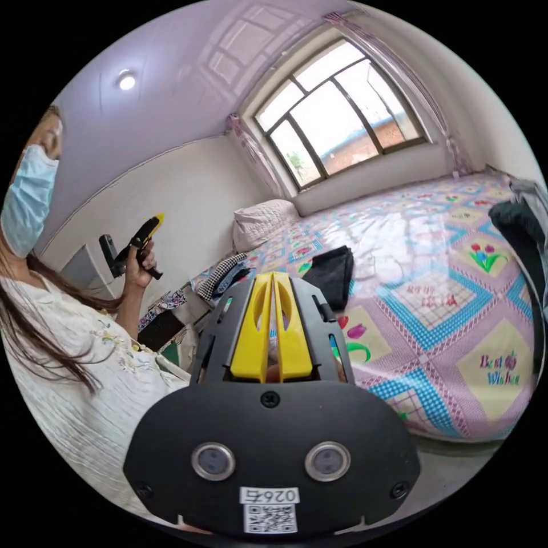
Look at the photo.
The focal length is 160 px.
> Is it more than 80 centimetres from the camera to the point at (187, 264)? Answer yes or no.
yes
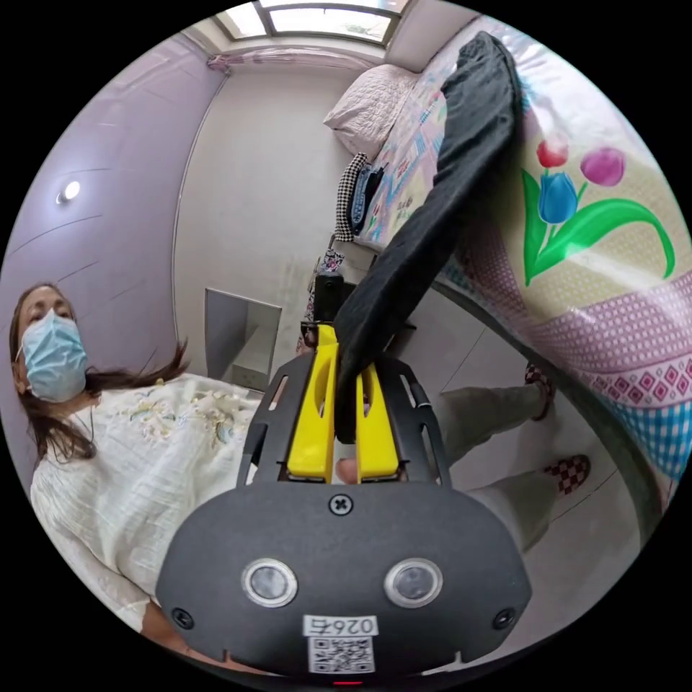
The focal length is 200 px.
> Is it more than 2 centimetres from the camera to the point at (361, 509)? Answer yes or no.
yes
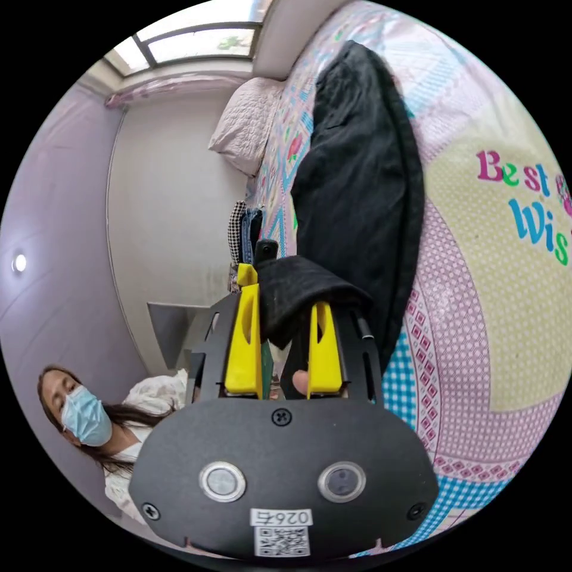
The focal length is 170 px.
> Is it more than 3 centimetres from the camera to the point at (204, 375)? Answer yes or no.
yes
